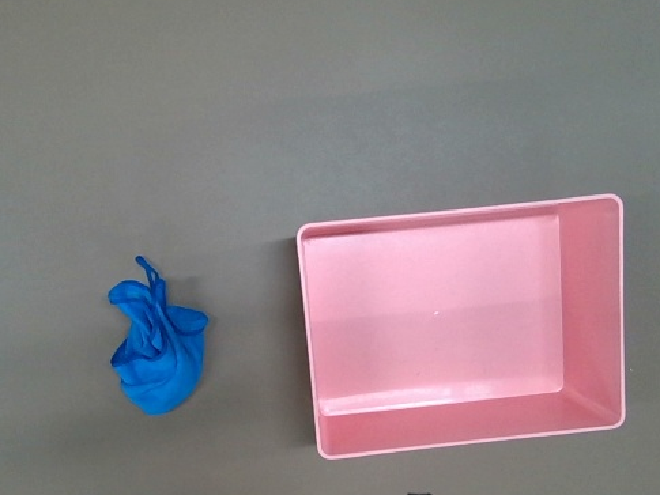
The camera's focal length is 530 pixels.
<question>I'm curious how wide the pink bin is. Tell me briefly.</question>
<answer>About 337 millimeters across.</answer>
